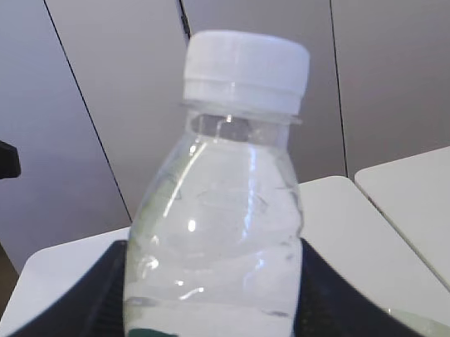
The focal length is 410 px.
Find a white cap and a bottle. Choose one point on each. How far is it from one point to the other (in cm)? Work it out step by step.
White cap: pixel (247, 70), depth ~ 9.7 cm
Bottle: pixel (212, 266), depth ~ 9.4 cm
Gap across the image ~ 4.6 cm
Depth gap = 9.7 - 9.4 = 0.3 cm
Distance = sqrt(gap across the image**2 + depth gap**2) = sqrt(4.6**2 + 0.3**2) = 4.6 cm
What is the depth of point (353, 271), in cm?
56.1
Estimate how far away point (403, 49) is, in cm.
125.6
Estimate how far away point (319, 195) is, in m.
0.74
